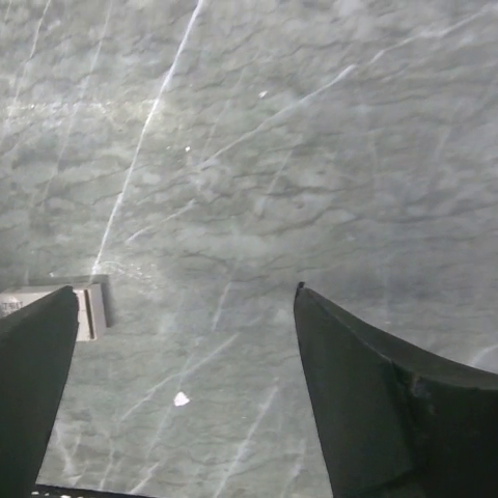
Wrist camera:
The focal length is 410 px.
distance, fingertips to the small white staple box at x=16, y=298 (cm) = 12.8
